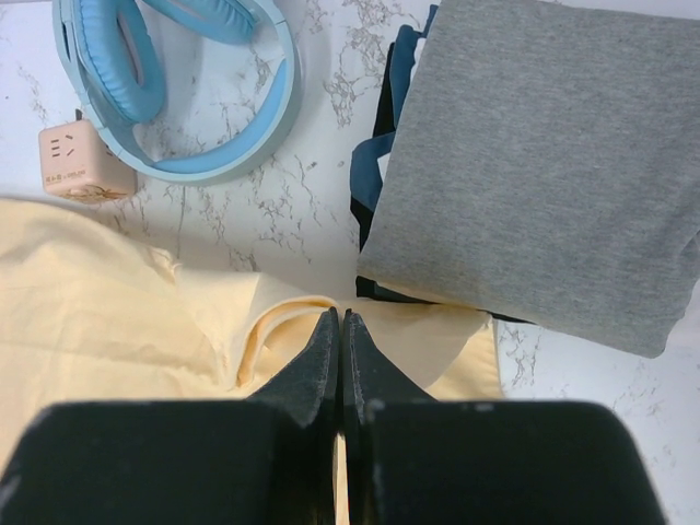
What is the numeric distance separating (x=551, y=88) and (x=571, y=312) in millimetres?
133

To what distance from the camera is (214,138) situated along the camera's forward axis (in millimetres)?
403

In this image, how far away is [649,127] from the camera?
0.233 m

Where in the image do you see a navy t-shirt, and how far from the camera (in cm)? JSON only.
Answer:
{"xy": [373, 165], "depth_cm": 33.8}

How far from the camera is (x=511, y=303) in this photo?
25.0 cm

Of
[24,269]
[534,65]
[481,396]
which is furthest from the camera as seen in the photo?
[24,269]

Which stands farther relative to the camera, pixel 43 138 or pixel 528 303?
pixel 43 138

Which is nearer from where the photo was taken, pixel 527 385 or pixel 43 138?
pixel 527 385

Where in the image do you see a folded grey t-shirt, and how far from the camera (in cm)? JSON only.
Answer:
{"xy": [548, 165], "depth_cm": 24.9}

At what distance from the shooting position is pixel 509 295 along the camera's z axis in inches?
9.77

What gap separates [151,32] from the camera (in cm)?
42.2

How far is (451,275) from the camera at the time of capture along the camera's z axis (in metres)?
0.264

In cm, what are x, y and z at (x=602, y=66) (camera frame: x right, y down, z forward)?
(14.6, -11.3, 24.3)

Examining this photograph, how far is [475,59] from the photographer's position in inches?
10.57

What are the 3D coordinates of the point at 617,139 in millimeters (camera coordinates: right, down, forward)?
(151, -70, 238)

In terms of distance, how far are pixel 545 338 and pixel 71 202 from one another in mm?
460

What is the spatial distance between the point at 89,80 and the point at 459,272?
0.322 meters

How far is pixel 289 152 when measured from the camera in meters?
0.389

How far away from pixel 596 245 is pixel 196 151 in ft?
1.127

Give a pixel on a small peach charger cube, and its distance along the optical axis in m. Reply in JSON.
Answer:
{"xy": [76, 161], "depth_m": 0.362}
